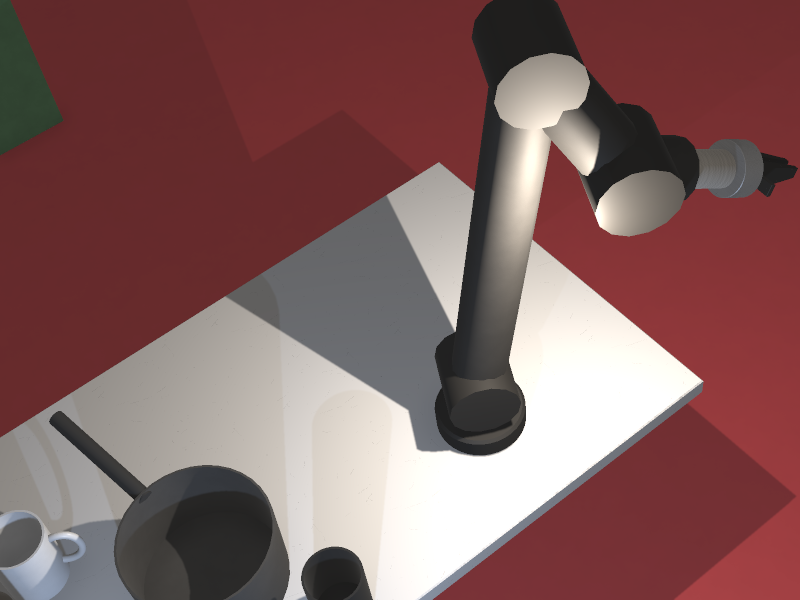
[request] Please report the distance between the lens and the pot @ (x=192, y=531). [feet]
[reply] 5.3
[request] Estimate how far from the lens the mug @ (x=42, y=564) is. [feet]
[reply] 5.0
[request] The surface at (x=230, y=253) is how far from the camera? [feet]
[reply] 9.7
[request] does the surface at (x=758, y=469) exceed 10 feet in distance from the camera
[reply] No
